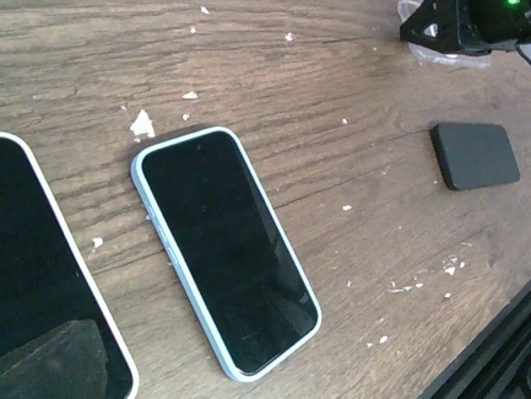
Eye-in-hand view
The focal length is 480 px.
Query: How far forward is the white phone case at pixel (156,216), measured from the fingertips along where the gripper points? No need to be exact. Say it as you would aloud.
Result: Seventeen centimetres.
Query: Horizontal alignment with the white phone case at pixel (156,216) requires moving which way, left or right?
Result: Left.
